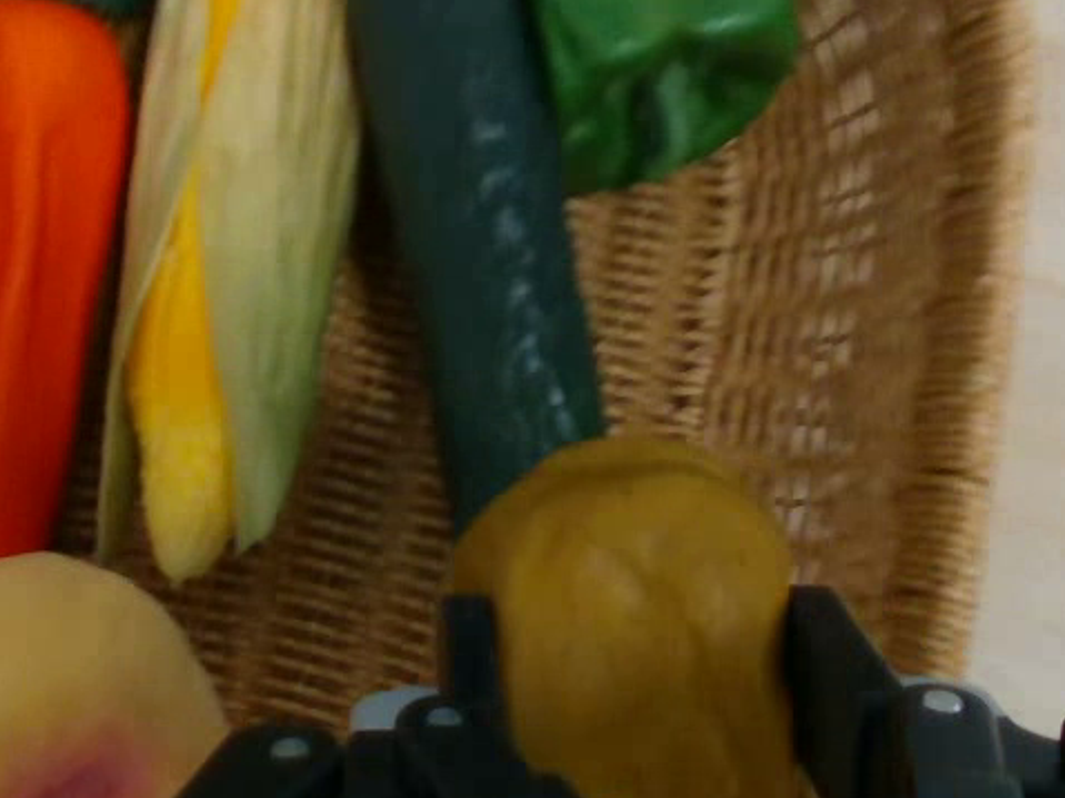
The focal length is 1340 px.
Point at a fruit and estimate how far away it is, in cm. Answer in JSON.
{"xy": [631, 582], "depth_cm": 18.3}
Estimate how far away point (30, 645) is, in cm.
24.6
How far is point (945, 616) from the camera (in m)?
0.268
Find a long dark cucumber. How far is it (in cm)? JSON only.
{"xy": [475, 226], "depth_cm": 29.9}
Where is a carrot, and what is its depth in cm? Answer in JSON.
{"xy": [21, 270], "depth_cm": 30.6}
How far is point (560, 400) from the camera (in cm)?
30.0
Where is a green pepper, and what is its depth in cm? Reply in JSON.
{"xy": [665, 54], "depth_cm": 30.8}
